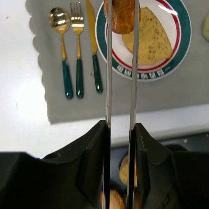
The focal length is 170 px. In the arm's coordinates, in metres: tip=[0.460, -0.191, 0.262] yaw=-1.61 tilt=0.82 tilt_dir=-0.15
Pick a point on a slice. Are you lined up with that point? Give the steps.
Slice: at (150, 38)
Spot straight below the gripper: (112, 106)
Offset right in the picture ~ 0.076 m
Offset up in the picture ~ 0.139 m
Picture right, in the arm's axes = (cos(yaw), sin(yaw)) = (cos(-1.61), sin(-1.61)) = (-0.039, -0.999)
Picture up, in the arm's axes = (-sin(yaw), cos(yaw)) = (0.999, -0.039)
Move = offset right * picture right + offset up * picture up = 0.076 * (-0.039, -0.999) + 0.139 * (0.999, -0.039) = (0.136, -0.081) m
Goal = tip + move = (0.460, -0.191) + (0.136, -0.081) = (0.596, -0.272) m
Distance to move = sqrt(0.136**2 + (-0.081)**2) = 0.158 m
Lined up (within 0.02 m)? 0.158 >= 0.02, so no
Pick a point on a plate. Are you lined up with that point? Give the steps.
Plate: at (182, 46)
Spot straight below the gripper: (112, 106)
Offset right in the picture ~ 0.149 m
Offset up in the picture ~ 0.130 m
Picture right, in the arm's axes = (cos(yaw), sin(yaw)) = (cos(-1.61), sin(-1.61)) = (-0.039, -0.999)
Picture up, in the arm's axes = (-sin(yaw), cos(yaw)) = (0.999, -0.039)
Move = offset right * picture right + offset up * picture up = 0.149 * (-0.039, -0.999) + 0.130 * (0.999, -0.039) = (0.124, -0.154) m
Goal = tip + move = (0.460, -0.191) + (0.124, -0.154) = (0.584, -0.345) m
Distance to move = sqrt(0.124**2 + (-0.154)**2) = 0.198 m
Lined up (within 0.02 m)? 0.198 >= 0.02, so no
